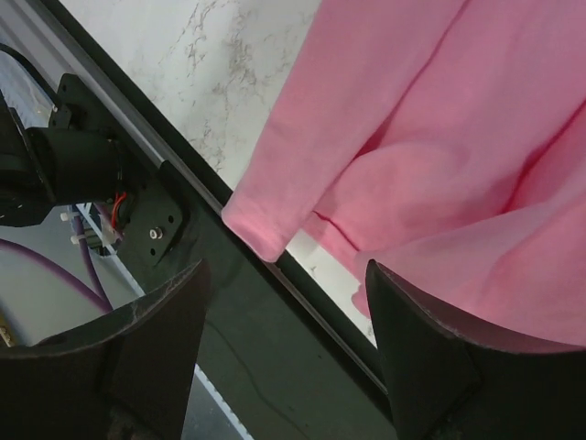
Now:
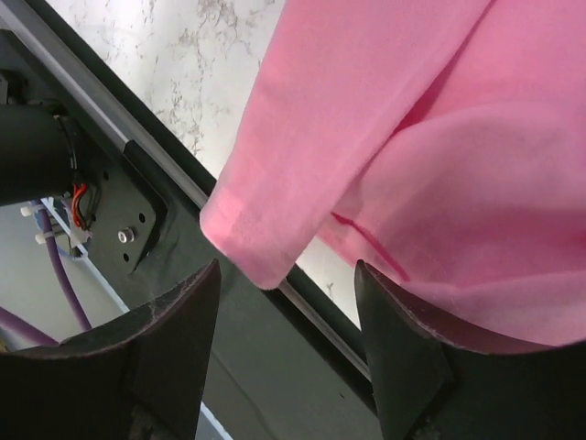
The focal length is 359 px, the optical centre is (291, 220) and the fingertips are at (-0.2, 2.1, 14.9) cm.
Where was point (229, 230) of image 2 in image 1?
[245, 220]
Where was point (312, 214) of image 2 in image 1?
[301, 210]
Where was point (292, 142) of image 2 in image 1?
[290, 161]
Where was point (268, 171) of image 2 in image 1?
[273, 181]
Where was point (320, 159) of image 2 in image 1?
[308, 174]
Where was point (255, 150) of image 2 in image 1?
[265, 167]
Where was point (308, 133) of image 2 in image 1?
[300, 155]
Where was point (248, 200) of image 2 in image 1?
[258, 200]
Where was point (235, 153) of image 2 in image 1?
[250, 169]
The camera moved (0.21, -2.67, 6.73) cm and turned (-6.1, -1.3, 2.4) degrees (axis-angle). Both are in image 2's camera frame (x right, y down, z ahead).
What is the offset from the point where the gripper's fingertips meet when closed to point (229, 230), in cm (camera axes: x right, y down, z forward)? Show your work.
Same point in image 1: (245, 220)
Lens distortion: small
With the camera's turn undone = (245, 220) rotated by (6.1, 1.3, -2.4) degrees = (252, 183)
Shift in y = 183 - 230 = -47 px
Pixels from centre = 183 - 220 = -37 px
Depth = (focal length * move down - pixels from centre * move ahead) / shift = (359 * (-2.67) - (-37) * 6.73) / (-47) = (-958.53 - (-249.01)) / (-47) = -709.52 / (-47) = 15.1 cm
Right of the camera = (x - centre x) * depth / focal length = (229 - 291) * 15.1 / 359 = -2.6 cm
Down from the camera = (y - centre y) * depth / focal length = (230 - 220) * 15.1 / 359 = 0.4 cm
From the fingertips = (right, down, depth) - fingertips = (-2.6, 0.4, 15.1) - (-0.2, 2.1, 14.9) = (-2.4, -1.7, 0.2) cm
Would the fingertips close on that exact spot? maybe
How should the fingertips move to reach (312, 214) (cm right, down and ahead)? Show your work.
Same point in image 1: (301, 210)
Lens distortion: small
With the camera's turn undone = (301, 210) rotated by (6.1, 1.3, -2.4) degrees = (308, 171)
Shift in y = 171 - 214 = -43 px
Pixels from centre = 171 - 220 = -49 px
Depth = (focal length * move down - pixels from centre * move ahead) / shift = (359 * (-2.67) - (-49) * 6.73) / (-43) = (-958.53 - (-329.77)) / (-43) = -628.76 / (-43) = 14.6 cm
Right of the camera = (x - centre x) * depth / focal length = (312 - 291) * 14.6 / 359 = 0.9 cm
Down from the camera = (y - centre y) * depth / focal length = (214 - 220) * 14.6 / 359 = -0.2 cm
From the fingertips = (right, down, depth) - fingertips = (0.9, -0.2, 14.6) - (-0.2, 2.1, 14.9) = (1.1, -2.3, -0.3) cm
Would the fingertips close on that exact spot? no
